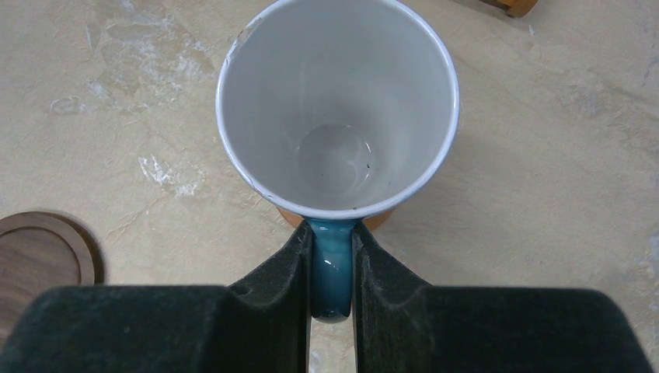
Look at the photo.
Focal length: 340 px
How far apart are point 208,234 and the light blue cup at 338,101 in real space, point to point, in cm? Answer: Roughly 12.5cm.
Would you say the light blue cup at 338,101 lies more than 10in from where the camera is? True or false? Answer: False.
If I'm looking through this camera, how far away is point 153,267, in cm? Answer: Roughly 22.1cm.
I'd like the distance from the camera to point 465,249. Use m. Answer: Roughly 0.224m.
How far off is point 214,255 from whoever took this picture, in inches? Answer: Roughly 8.7in.
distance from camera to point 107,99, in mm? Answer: Roughly 232mm.
